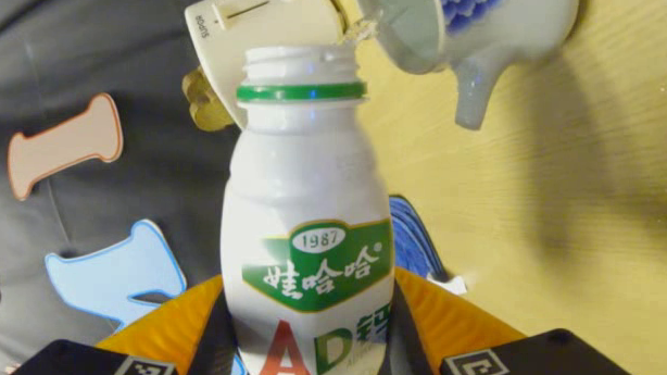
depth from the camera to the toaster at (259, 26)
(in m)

0.308 meters

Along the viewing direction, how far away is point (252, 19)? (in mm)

307 millimeters

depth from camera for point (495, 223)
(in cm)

25.8 centimeters

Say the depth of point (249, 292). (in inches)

4.0 inches

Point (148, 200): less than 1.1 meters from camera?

yes

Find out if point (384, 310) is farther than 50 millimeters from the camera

yes

